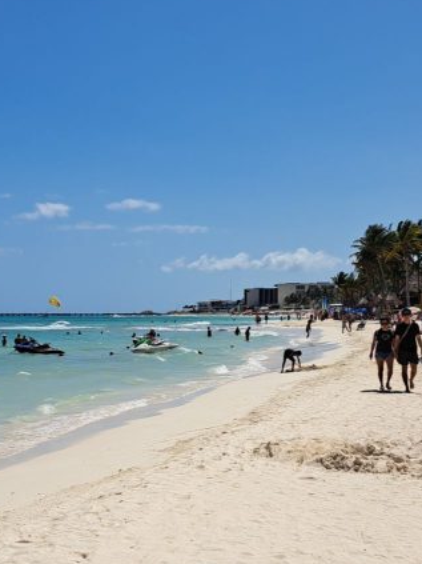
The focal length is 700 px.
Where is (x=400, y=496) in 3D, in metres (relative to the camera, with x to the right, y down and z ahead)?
(2.09, 2.38, 7.40)

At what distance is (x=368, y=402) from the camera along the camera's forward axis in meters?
14.9

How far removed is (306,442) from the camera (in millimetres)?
10123

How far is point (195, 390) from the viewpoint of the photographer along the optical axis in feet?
82.5

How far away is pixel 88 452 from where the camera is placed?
12.7 meters

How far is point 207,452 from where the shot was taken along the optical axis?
10.5m

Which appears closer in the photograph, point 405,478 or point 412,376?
point 405,478

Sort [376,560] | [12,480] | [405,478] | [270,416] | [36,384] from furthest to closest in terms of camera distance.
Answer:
[36,384]
[270,416]
[12,480]
[405,478]
[376,560]

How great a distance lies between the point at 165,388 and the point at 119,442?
1253cm

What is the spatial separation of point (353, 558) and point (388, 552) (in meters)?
0.33

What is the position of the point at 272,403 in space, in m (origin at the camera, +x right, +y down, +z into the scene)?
(1.63, 3.28, 18.20)

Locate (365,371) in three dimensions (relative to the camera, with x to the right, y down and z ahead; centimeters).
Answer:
(539, 319, 2401)

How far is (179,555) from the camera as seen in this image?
5.73 metres

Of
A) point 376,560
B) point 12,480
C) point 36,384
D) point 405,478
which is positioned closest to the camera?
point 376,560

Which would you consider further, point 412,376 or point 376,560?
point 412,376

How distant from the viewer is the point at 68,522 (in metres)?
7.08

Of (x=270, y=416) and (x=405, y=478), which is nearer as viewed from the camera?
(x=405, y=478)

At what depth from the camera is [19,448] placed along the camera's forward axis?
44.4ft

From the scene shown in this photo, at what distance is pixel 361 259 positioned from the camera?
80227 mm

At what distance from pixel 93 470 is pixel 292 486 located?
4.17 m

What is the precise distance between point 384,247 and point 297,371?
155 ft

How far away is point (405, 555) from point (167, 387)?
71.0ft

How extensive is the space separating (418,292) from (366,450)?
6923 cm
